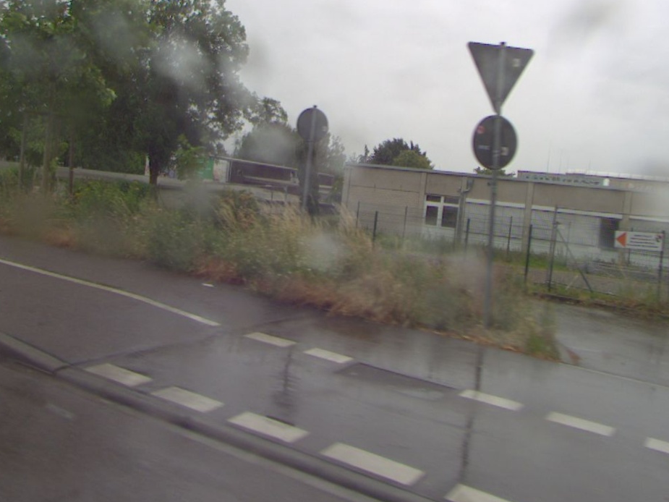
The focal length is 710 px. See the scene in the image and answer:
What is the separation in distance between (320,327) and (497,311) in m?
2.27

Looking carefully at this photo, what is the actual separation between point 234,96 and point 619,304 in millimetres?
31021

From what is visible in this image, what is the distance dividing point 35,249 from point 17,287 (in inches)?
112

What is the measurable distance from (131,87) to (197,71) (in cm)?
431

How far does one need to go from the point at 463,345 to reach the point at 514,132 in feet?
7.86

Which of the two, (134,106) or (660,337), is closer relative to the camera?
(660,337)

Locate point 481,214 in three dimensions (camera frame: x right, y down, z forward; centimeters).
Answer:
(814, -200, 4053)

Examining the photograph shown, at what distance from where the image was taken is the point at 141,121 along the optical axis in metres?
41.4

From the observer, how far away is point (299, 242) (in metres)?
9.20

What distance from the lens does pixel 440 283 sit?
9.86m

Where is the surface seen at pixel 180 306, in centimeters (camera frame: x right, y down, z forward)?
(-165, 57, 756)

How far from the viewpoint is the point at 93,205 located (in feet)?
39.4

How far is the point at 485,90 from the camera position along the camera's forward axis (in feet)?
26.3

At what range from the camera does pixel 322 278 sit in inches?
353

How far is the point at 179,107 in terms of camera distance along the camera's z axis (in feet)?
149

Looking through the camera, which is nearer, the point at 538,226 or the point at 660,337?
the point at 660,337

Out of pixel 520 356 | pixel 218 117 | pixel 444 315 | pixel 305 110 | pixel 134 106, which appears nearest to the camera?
pixel 520 356

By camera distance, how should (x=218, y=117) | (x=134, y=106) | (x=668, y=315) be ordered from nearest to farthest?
(x=668, y=315) < (x=134, y=106) < (x=218, y=117)

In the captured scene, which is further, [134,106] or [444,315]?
[134,106]

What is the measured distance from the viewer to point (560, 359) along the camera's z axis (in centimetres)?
776

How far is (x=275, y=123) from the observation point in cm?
4487

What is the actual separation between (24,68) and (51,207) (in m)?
2.52

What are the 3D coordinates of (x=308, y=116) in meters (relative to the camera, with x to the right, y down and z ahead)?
(-0.47, -2.31, 12.54)
